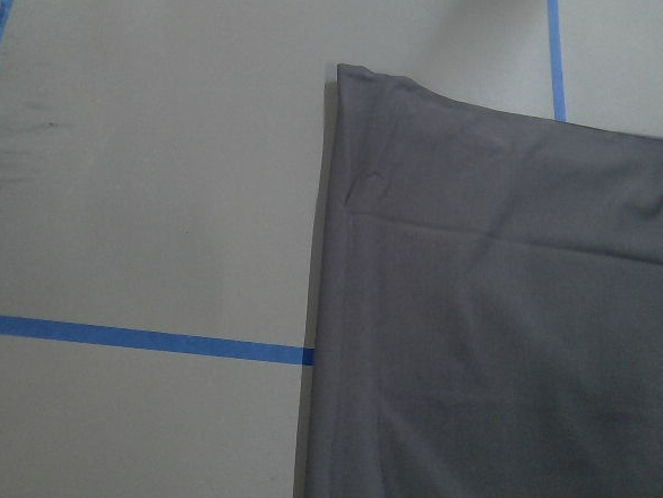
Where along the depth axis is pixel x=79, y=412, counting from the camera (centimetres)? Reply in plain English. Measured from the camera, pixel x=79, y=412 is 27.6 centimetres away.
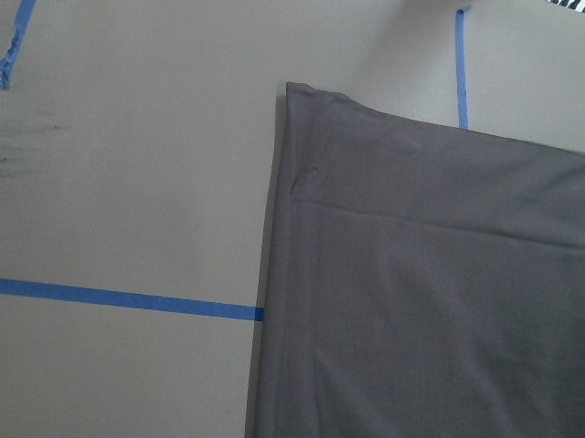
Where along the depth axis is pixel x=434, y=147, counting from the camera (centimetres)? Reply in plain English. Measured from the camera, pixel x=434, y=147 is 39.9 centimetres away.
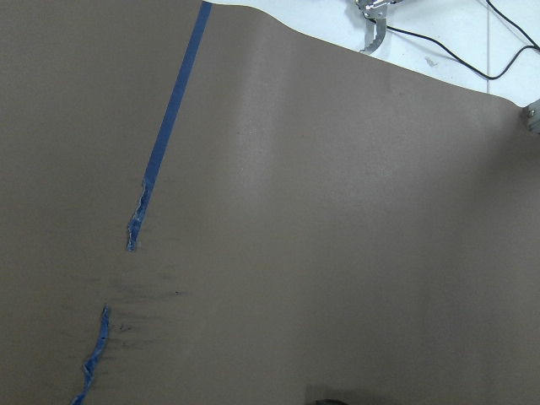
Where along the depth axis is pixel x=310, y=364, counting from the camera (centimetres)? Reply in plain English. Measured from the camera, pixel x=310, y=364 is 31.2 centimetres away.
